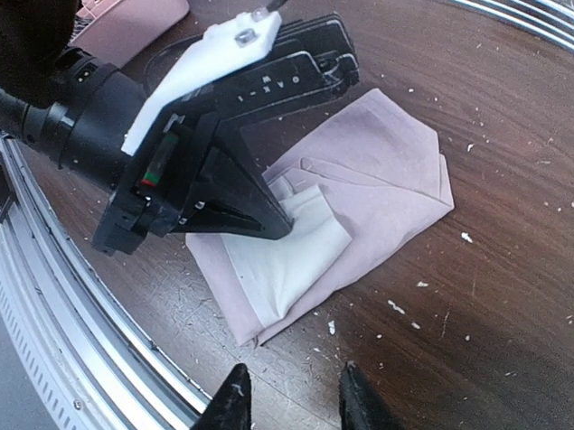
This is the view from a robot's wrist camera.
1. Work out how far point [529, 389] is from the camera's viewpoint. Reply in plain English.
It's about 13.0 centimeters away.
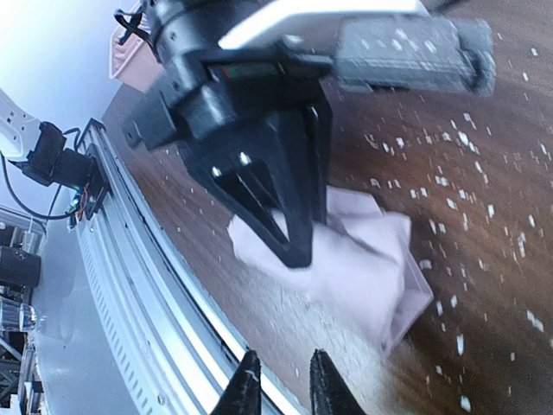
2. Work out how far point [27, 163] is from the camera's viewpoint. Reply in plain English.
It's about 31.7 centimeters away.
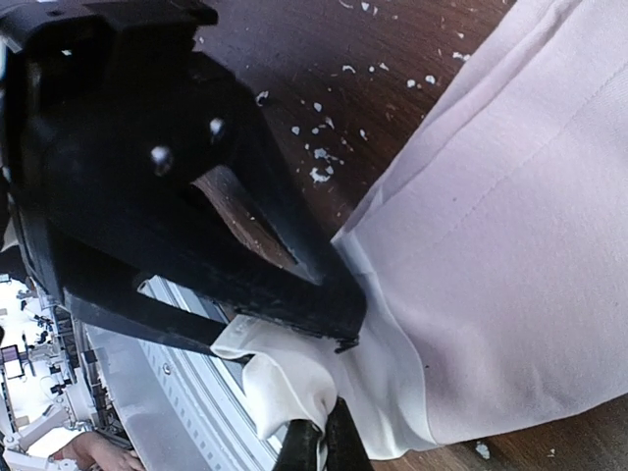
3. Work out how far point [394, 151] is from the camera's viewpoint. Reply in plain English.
It's about 9.7 centimeters away.
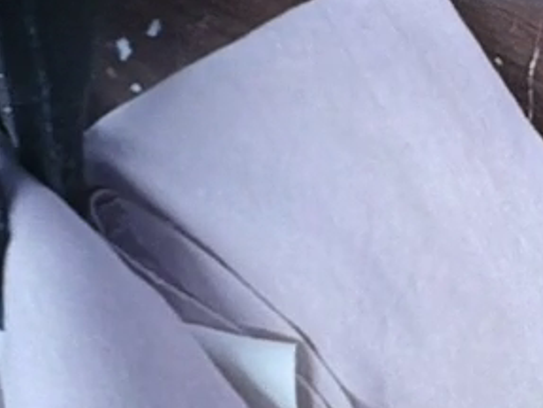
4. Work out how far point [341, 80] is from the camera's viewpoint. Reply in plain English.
It's about 12.0 centimeters away.
